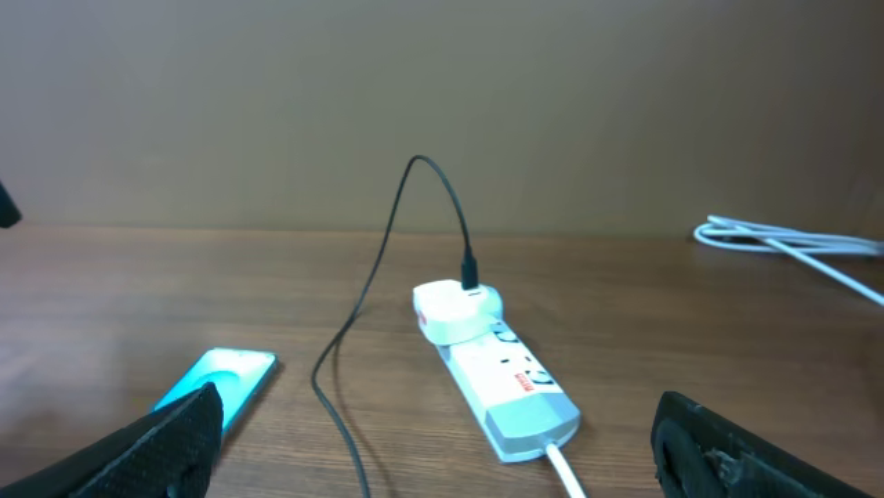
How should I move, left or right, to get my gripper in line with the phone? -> left
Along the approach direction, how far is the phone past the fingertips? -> 225 millimetres
